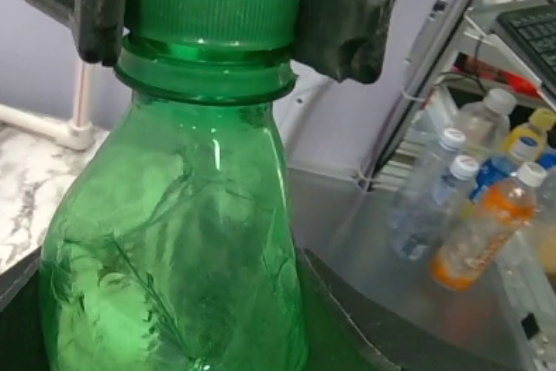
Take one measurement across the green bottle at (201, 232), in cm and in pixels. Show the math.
True size ~ 5.0 cm
Edge pixels: (48, 232), (289, 232)
Size in pixels = 289 - 48 = 241 px
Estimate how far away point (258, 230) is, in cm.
10.7
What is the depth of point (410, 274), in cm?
82.3
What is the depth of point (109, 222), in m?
0.105
